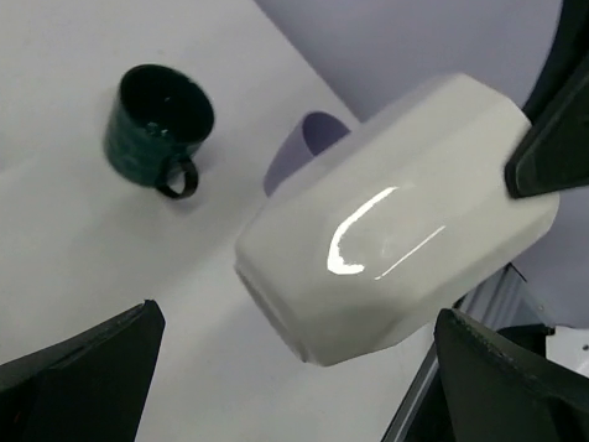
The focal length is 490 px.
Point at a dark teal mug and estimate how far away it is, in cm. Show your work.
Location: (162, 119)
Edges: (144, 186), (175, 70)
Apparent span = sqrt((175 - 144)**2 + (186 - 70)**2) = 120 px
Real span ~ 11.5 cm
Depth = focal length * real span / apparent span = 490 * 11.5 / 120 = 47.0 cm
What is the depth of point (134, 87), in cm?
44.8
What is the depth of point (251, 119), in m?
0.611
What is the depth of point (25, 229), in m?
0.410
